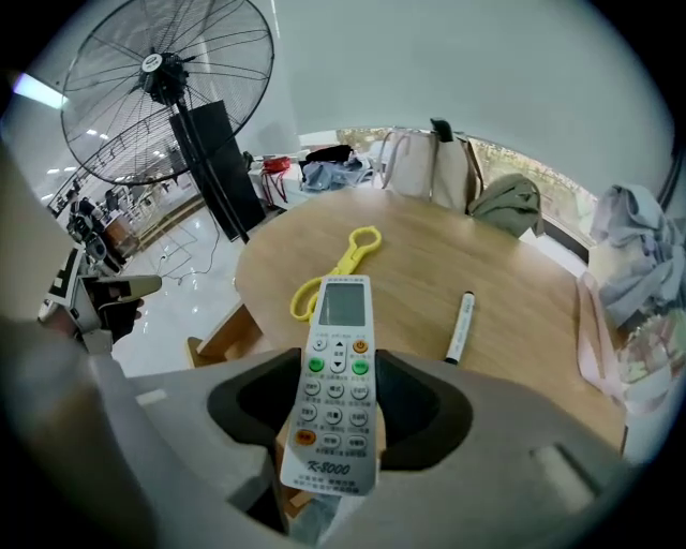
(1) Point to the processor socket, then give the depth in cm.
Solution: I don't see any processor socket in this image.
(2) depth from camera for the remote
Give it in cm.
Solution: I'd say 10.7 cm.
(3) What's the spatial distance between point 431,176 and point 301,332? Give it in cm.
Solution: It's about 49.0 cm.
